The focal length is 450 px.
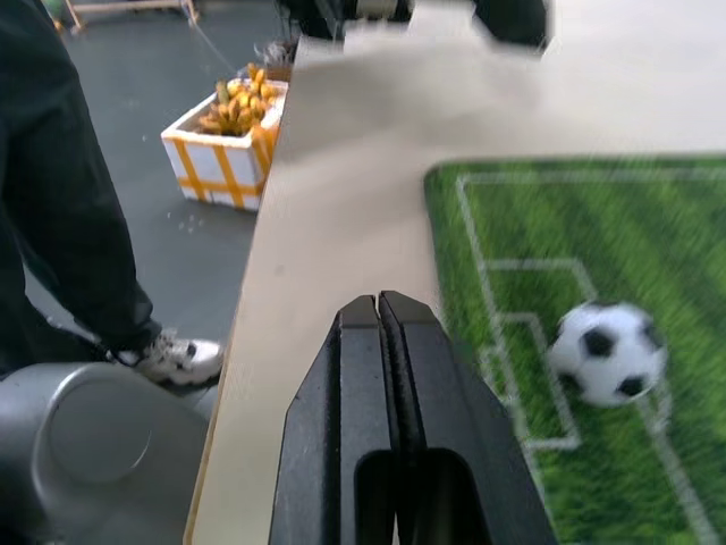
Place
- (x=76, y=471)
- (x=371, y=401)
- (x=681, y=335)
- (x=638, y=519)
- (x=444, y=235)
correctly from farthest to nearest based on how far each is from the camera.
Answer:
(x=76, y=471) > (x=444, y=235) > (x=681, y=335) > (x=638, y=519) > (x=371, y=401)

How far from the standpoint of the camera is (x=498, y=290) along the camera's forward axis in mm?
140

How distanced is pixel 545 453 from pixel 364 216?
102 mm

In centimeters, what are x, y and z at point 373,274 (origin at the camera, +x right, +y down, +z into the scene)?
(0.6, 0.1, 15.0)

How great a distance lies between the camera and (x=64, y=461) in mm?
245

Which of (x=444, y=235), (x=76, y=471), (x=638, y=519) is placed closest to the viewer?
(x=638, y=519)

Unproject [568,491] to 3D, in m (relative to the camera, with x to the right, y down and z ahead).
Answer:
(0.048, 0.049, 0.100)

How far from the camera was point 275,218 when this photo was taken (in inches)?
6.85

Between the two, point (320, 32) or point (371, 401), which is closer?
point (371, 401)

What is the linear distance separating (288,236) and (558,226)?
0.097 meters

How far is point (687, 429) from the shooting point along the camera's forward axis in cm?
10.6

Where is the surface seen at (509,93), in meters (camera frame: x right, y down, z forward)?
(0.079, -0.091, 0.229)

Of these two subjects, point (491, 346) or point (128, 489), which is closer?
point (491, 346)

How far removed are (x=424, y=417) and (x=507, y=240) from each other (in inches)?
4.28

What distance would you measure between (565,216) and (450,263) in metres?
0.049

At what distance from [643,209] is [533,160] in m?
0.046

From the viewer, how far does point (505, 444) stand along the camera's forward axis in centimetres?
6.1

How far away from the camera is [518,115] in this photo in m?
0.214

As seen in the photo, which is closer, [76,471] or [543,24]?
[543,24]

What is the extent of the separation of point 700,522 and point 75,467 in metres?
0.285

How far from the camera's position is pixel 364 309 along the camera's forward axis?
0.267ft

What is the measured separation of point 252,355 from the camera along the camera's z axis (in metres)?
0.129

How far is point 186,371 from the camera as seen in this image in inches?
34.05
